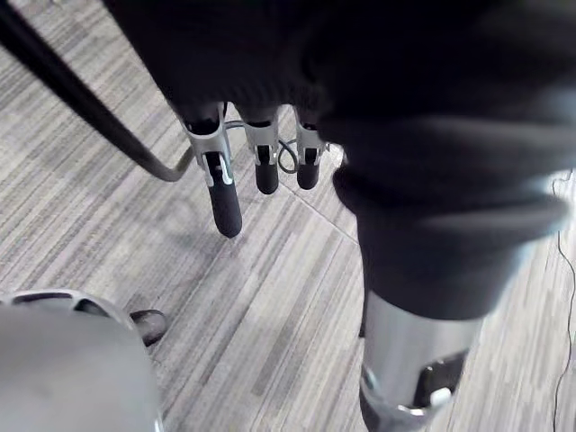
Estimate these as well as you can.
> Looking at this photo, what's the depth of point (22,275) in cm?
47.0
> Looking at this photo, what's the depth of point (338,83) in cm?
5.1
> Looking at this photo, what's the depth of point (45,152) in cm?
51.0
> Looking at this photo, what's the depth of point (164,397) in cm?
53.8
